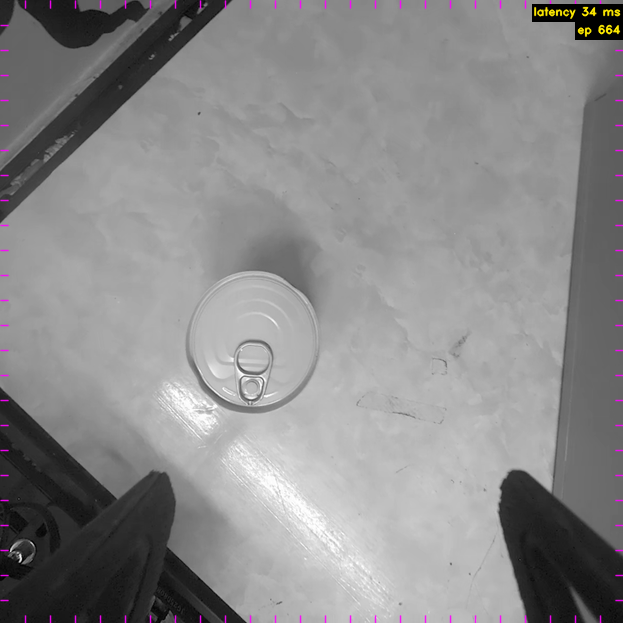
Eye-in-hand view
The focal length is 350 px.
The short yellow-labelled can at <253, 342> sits 0.113 metres from the gripper's fingertips.
